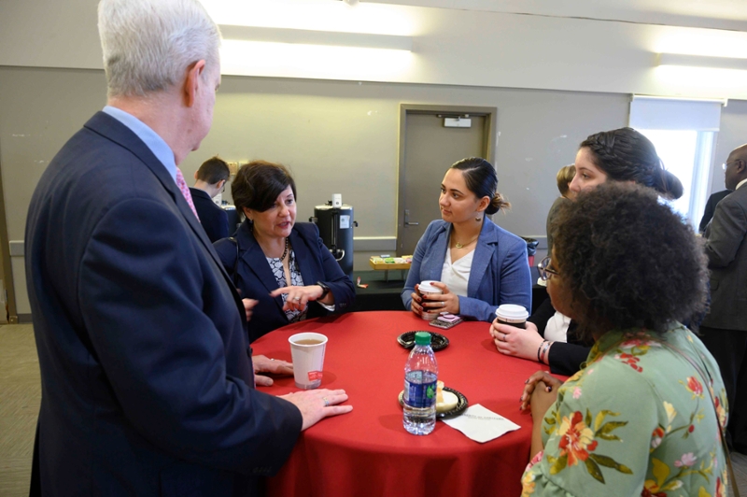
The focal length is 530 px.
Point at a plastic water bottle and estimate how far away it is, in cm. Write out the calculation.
Location: (420, 387)
Edge pixels: (418, 433), (422, 332)
Span in the image = √((422 - 418)² + (433 - 332)²) = 101 px
Real span ≈ 19.5 cm
Depth = focal length × real span / span in the image = 530 × 19.5 / 101 = 102.3 cm
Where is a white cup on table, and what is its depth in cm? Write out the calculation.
Location: (307, 359)
Edge pixels: (307, 332), (307, 389)
Span in the image = 389 - 332 = 57 px
Real span ≈ 12.4 cm
Depth = focal length × real span / span in the image = 530 × 12.4 / 57 = 115.3 cm
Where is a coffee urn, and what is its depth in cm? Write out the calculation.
Location: (337, 231)
Edge pixels: (329, 201), (351, 277)
Span in the image = √((351 - 329)² + (277 - 201)²) = 79 px
Real span ≈ 48.6 cm
Depth = focal length × real span / span in the image = 530 × 48.6 / 79 = 326.1 cm
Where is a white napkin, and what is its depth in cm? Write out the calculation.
Location: (481, 424)
Edge pixels: (443, 419), (520, 427)
Span in the image = √((520 - 443)² + (427 - 419)²) = 77 px
Real span ≈ 15.3 cm
Depth = focal length × real span / span in the image = 530 × 15.3 / 77 = 105.3 cm
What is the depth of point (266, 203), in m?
1.686
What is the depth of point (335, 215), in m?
3.192
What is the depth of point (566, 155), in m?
4.110
